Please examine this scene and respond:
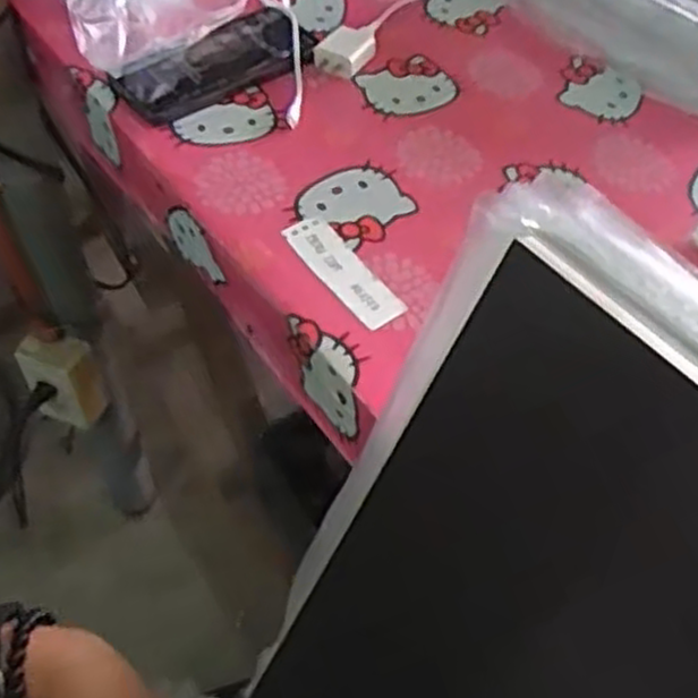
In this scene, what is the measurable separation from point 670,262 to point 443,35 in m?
0.444

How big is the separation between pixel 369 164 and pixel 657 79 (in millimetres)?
259

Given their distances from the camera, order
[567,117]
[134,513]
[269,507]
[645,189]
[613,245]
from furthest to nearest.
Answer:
[134,513] → [269,507] → [567,117] → [645,189] → [613,245]

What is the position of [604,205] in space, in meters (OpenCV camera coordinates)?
(0.122, -0.068, 0.394)

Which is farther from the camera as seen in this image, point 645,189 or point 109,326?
point 109,326

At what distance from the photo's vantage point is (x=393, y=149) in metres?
0.644

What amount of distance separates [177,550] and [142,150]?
2.597ft

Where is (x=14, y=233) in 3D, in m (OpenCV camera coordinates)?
(-0.547, -0.191, 1.448)

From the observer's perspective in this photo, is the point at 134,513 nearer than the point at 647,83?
No

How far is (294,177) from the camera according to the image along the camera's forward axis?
63.1cm

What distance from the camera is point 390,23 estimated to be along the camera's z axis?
736 millimetres

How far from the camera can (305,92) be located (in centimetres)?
68.3

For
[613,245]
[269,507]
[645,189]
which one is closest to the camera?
[613,245]

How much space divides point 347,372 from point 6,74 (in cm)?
47.3

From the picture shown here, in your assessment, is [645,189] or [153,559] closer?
[645,189]

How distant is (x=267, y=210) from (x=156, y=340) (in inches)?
34.74

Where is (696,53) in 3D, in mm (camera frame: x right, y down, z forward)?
(277, -235, 644)

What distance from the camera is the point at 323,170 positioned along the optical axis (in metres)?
0.633

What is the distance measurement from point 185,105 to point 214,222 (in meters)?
0.123

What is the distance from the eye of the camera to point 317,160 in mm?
638

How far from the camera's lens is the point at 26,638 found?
16.03 inches

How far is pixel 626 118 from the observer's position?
67.6 centimetres

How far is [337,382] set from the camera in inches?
20.76
